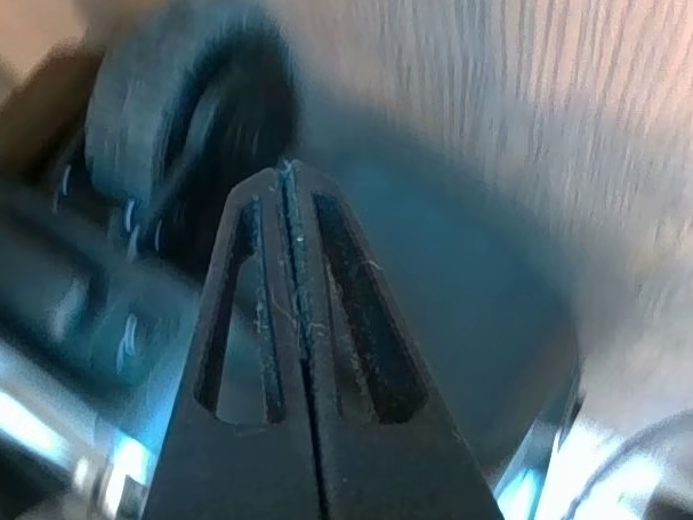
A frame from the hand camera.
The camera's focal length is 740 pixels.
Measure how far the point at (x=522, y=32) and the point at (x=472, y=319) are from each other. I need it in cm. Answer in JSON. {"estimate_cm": 20.1}
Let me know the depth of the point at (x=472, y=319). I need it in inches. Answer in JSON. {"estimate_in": 18.8}
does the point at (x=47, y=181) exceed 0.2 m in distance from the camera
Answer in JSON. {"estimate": true}
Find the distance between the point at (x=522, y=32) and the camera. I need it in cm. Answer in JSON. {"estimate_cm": 32.7}
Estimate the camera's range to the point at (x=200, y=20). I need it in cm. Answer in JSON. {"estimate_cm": 39.2}
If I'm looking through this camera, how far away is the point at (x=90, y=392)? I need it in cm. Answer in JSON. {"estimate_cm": 33.7}
